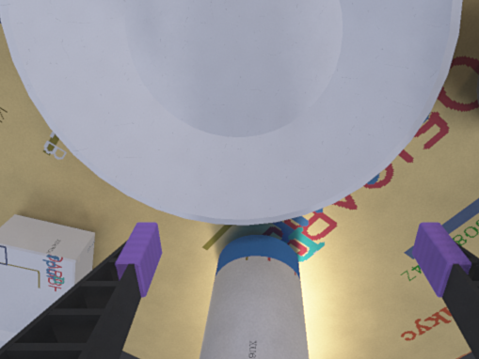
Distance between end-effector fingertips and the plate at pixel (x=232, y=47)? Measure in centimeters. 7
